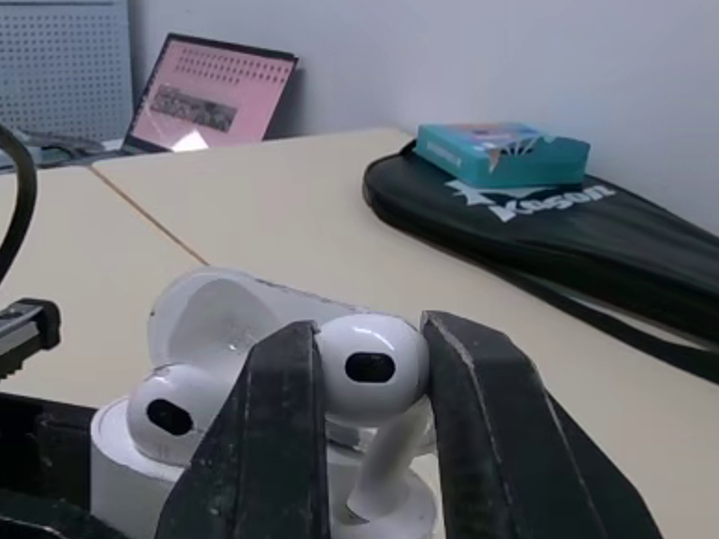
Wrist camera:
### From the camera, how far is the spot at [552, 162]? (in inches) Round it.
The depth is 26 in.

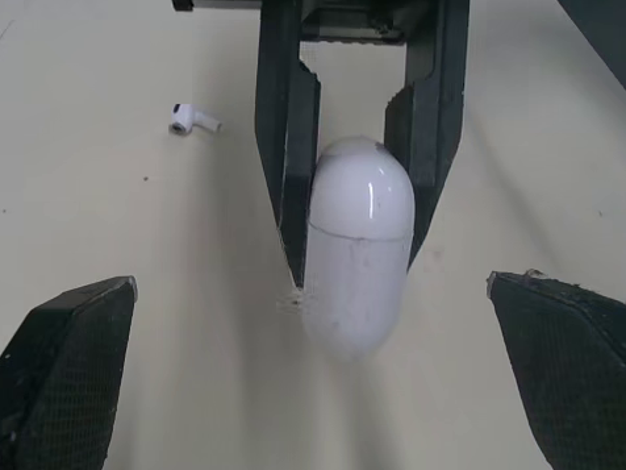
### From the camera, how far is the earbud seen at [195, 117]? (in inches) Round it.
The depth is 11 in.

